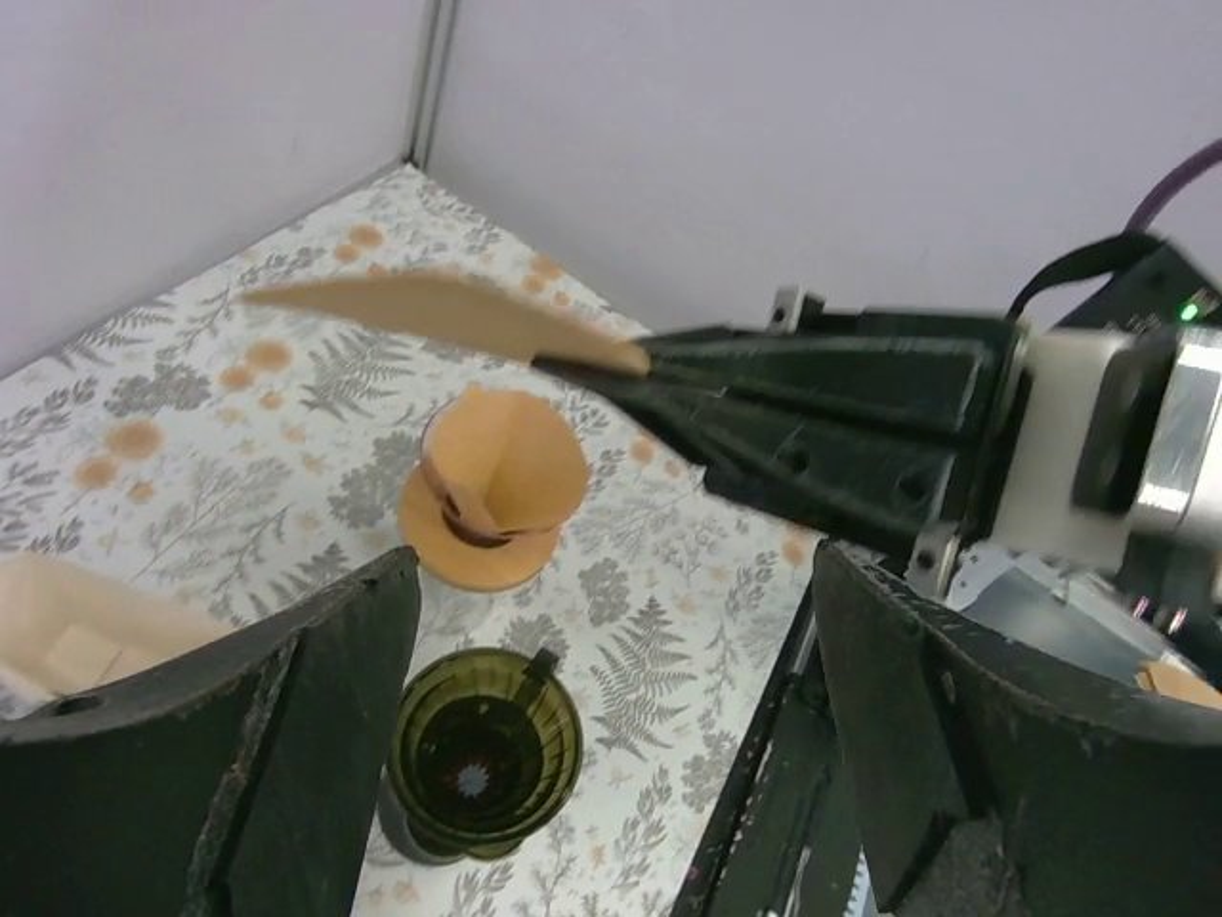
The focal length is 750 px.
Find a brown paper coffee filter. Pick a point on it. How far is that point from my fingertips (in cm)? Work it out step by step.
Where the fingertips would meet: at (612, 559), depth ≈ 14.9 cm
Brown paper coffee filter: at (499, 482), depth ≈ 54.7 cm
Ahead = object depth − fingertip depth = 54.7 − 14.9 = 39.8 cm
Right of the fingertips ≈ -8.8 cm
Down from the fingertips ≈ -0.4 cm
Straight-line distance = √(ahead² + right² + down²) = √(39.8² + (-8.8)² + (-0.4)²) = 40.8 cm
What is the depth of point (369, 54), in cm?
81.3
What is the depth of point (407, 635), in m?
0.14
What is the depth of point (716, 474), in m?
0.26
